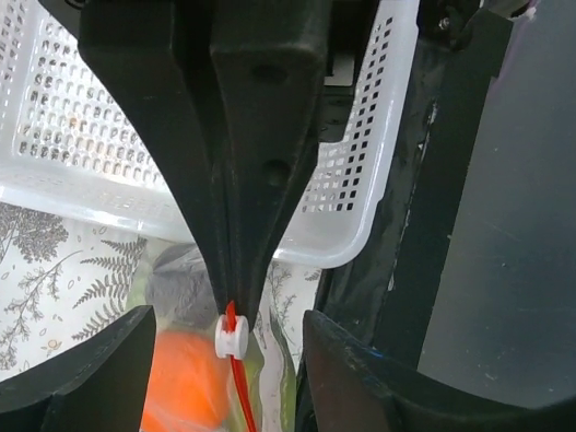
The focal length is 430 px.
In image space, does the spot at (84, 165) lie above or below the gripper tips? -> In the picture, the spot at (84, 165) is above the gripper tips.
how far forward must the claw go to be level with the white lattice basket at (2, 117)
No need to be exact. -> Approximately 268 millimeters.
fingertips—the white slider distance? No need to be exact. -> Looks like 12 millimeters.
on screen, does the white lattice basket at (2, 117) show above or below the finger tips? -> The white lattice basket at (2, 117) appears above the finger tips in the 2D image.
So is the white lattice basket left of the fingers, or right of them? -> Should be left.
